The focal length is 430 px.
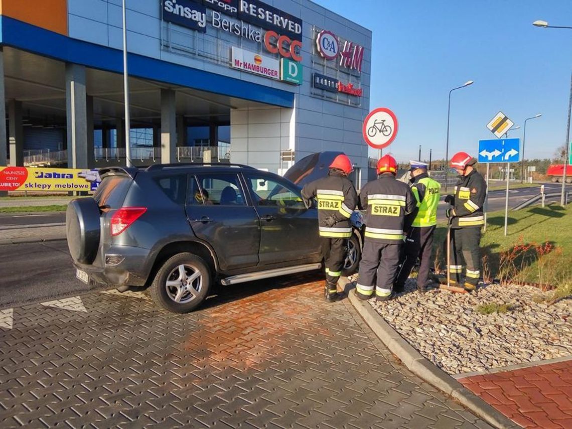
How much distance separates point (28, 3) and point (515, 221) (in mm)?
21256

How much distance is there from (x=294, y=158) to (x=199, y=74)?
772 centimetres

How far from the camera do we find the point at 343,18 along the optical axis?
33.5 metres

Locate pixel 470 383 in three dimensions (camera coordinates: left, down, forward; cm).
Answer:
(-144, 132, 336)

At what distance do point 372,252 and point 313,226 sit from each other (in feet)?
3.88

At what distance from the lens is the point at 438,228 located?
12.8m

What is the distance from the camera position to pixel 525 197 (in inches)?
1300

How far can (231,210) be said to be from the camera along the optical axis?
5488 millimetres

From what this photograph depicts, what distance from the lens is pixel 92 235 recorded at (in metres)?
4.82

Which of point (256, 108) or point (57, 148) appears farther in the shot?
point (57, 148)

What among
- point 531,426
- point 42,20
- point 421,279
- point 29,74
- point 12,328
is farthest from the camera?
point 29,74

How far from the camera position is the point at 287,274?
6.81 meters

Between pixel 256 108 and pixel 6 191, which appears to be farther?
pixel 256 108

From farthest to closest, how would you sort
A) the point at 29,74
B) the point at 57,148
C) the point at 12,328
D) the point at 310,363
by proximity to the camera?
the point at 57,148
the point at 29,74
the point at 12,328
the point at 310,363

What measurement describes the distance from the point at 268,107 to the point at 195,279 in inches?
1073

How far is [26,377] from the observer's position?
353 centimetres

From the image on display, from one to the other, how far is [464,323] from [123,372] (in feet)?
11.1

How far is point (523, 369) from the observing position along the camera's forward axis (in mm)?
3605

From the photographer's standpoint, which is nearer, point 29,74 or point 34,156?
point 29,74

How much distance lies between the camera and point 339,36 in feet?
109

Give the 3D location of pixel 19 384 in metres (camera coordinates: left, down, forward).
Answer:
(2.11, 1.34, 3.42)

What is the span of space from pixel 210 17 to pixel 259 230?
75.5 ft

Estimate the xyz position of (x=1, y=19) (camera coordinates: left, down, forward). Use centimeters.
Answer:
(1176, -804, 1781)
